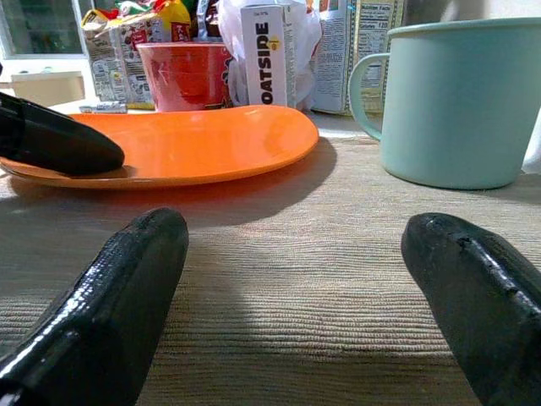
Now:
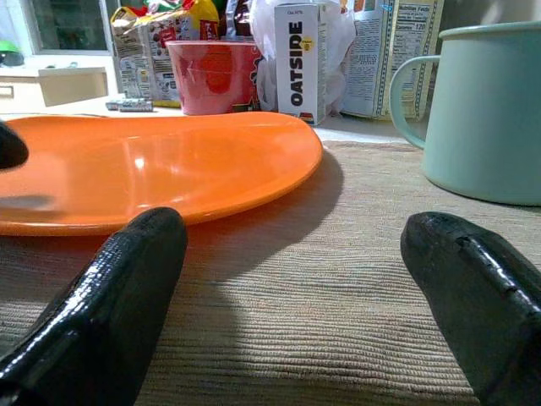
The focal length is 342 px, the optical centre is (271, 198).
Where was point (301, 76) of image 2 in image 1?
[270, 75]
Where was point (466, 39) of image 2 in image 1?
[410, 37]
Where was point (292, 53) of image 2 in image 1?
[260, 53]
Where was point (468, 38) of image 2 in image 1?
[412, 36]
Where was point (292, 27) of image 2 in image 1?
[259, 28]
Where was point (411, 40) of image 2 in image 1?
[374, 38]
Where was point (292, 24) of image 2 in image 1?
[258, 24]
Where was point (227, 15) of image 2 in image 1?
[198, 17]
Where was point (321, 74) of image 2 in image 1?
[290, 72]
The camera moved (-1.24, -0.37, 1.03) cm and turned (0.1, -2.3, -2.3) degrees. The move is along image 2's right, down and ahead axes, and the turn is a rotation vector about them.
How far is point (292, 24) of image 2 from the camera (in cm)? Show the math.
Same point in image 1: (258, 24)
Lens distortion: small
With the camera's turn undone = (258, 24) rotated by (-0.1, 2.3, 2.3) degrees = (279, 25)
Parallax in x = 279 − 292 = -13 px
Pixels from centre = 279 − 271 = 8 px
Depth = (focal length × move right − pixels from centre × move ahead) ÷ parallax = (342 × (-1.24) − 8 × 1.03) ÷ (-13) = (-424.08 − 8.24) ÷ (-13) = -432.32 ÷ (-13) = 33.3 cm
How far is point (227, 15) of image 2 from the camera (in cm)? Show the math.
Same point in image 1: (198, 17)
Lens distortion: small
With the camera's turn undone = (198, 17) rotated by (-0.1, 2.3, 2.3) degrees = (220, 17)
Parallax in x = 220 − 227 = -7 px, too small to triangulate
Depth by eye ≈ 47.8 cm
